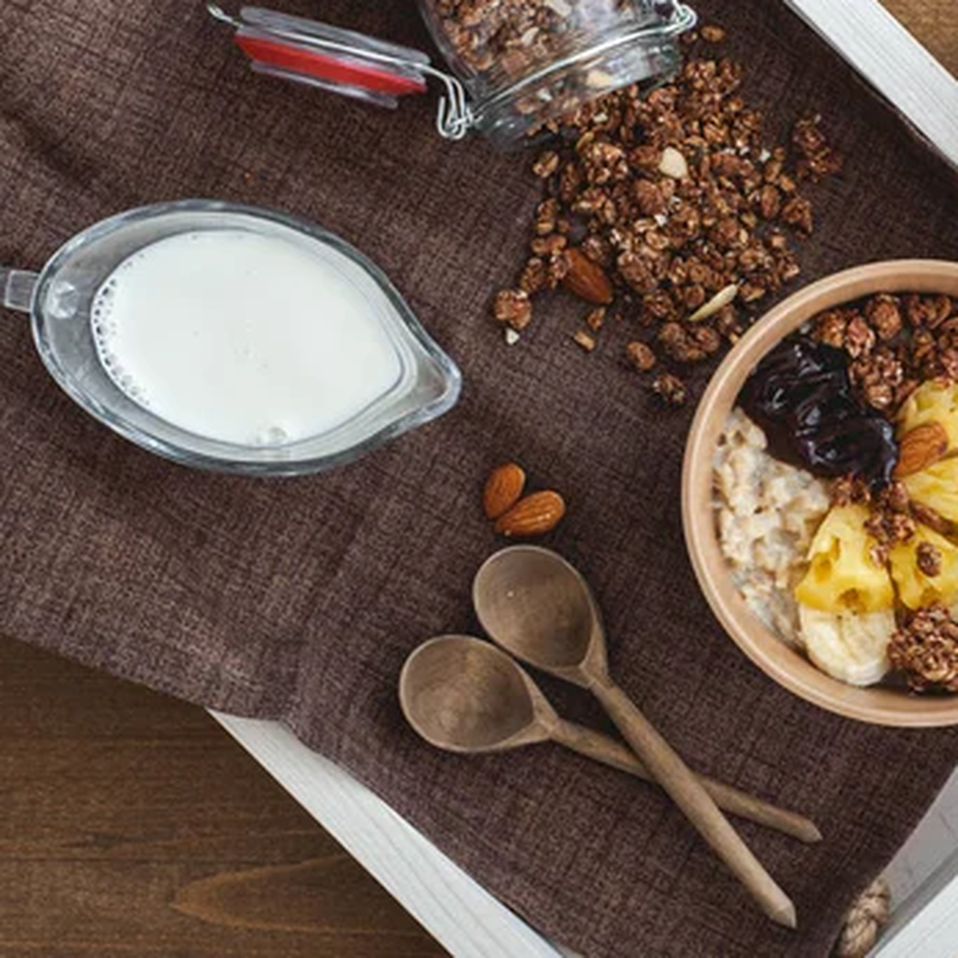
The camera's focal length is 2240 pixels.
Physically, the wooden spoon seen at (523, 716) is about 149 millimetres in length.
